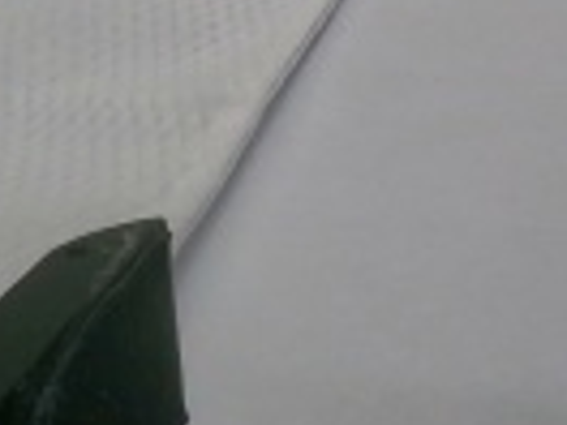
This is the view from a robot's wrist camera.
How far into the scene is the spot at pixel (324,349), counting from the camera? Reply in plain English. Around 20.1 centimetres.
What's the depth of the spot at pixel (238,379) in this frame? Reply in plain English. Roughly 19.9 centimetres.
Roughly how far is the spot at pixel (491,328) from the spot at pixel (307,62) in the actual scene? Reply in plain English. Approximately 12.6 centimetres.
Compute the depth of the spot at pixel (126,83) in camera coordinates. Reply in plain English. That's 30.0 centimetres.
